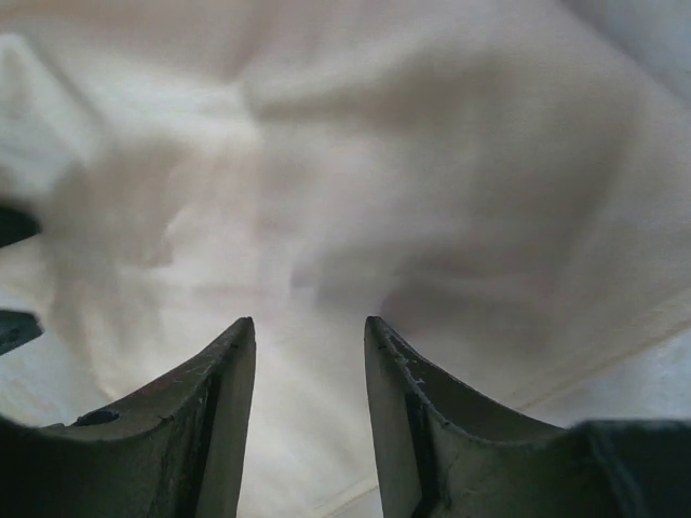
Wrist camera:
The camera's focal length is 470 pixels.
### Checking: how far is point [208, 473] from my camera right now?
~3.2 inches

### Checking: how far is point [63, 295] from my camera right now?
~9.5 inches

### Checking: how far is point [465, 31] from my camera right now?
~4.4 inches

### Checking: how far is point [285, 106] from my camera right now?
~5.6 inches

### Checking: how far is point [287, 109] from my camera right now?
~5.6 inches

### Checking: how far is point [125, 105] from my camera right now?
~6.7 inches

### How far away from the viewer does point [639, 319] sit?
~4.7 inches

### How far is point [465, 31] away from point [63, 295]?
~9.2 inches

